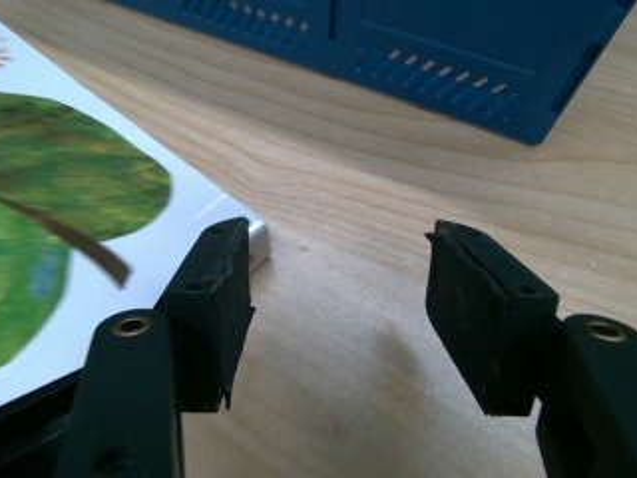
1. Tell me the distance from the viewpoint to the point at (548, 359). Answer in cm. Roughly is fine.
I'd say 7 cm.
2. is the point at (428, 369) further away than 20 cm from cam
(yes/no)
no
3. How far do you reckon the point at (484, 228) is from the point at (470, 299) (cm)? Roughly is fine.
6 cm
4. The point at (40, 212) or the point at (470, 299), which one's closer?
I'd say the point at (470, 299).
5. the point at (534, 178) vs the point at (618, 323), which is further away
I think the point at (534, 178).
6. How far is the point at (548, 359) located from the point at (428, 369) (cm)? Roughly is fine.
Roughly 5 cm in a straight line.
